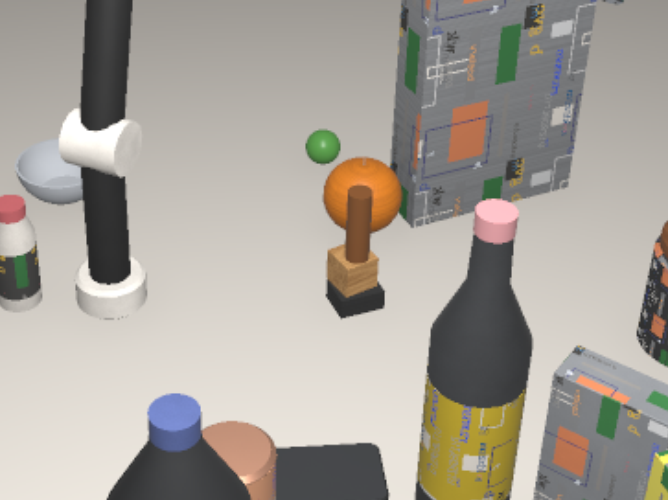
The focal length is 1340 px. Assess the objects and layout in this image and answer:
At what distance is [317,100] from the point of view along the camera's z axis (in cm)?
165.0

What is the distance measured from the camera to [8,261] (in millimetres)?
1269

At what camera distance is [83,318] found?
1302mm

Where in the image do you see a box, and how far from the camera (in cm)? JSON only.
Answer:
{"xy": [602, 454], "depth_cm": 102.8}

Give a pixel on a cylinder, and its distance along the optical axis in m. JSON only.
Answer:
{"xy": [357, 225], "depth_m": 1.267}

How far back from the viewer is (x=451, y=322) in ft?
3.253

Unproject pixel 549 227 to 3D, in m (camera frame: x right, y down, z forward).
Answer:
(0.230, -0.025, 1.452)

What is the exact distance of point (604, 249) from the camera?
4.673 ft

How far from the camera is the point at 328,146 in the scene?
1509mm

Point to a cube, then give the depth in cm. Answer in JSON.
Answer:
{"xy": [350, 272], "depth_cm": 129.3}

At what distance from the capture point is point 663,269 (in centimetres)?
122.7

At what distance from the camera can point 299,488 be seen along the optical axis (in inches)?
44.42

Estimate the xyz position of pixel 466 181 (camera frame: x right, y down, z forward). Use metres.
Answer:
(0.141, -0.074, 1.437)
